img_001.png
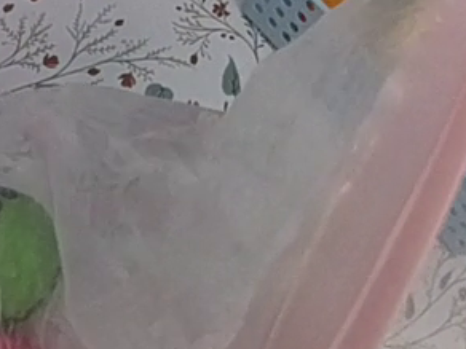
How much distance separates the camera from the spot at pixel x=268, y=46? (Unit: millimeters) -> approx. 415 millimetres
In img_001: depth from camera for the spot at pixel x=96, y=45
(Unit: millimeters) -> approx. 372 millimetres
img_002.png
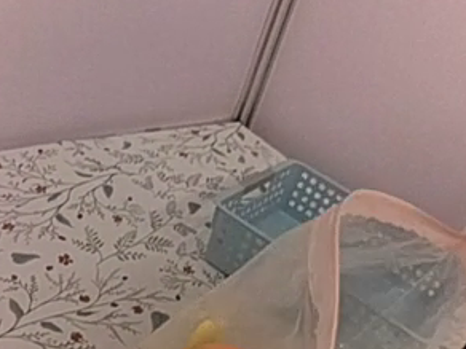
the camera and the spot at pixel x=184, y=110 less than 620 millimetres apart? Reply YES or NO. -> NO
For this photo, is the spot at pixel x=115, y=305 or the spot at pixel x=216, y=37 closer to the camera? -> the spot at pixel x=115, y=305
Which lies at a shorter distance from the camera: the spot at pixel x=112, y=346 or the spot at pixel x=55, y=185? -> the spot at pixel x=112, y=346
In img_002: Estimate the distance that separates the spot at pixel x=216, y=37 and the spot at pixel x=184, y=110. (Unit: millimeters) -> approx. 142 millimetres
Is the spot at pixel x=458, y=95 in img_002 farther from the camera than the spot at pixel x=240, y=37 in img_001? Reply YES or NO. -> YES
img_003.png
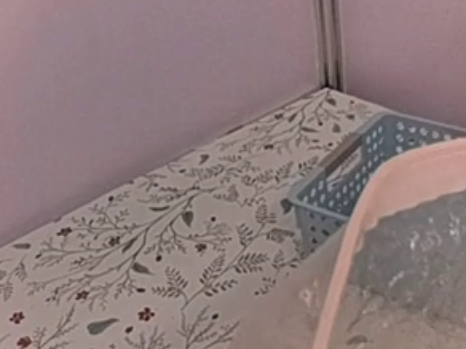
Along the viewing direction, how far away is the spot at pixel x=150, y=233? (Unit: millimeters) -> approx. 622 millimetres
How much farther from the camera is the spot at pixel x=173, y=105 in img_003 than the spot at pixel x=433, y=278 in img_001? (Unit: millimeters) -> 350 millimetres
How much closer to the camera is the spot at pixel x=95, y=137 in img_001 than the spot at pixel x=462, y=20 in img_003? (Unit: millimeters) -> 351 millimetres
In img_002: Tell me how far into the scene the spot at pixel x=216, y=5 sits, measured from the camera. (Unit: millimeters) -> approx. 870 millimetres
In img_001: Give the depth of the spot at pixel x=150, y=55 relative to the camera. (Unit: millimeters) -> approx. 383 millimetres
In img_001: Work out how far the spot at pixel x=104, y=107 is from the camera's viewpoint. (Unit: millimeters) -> approx. 362 millimetres
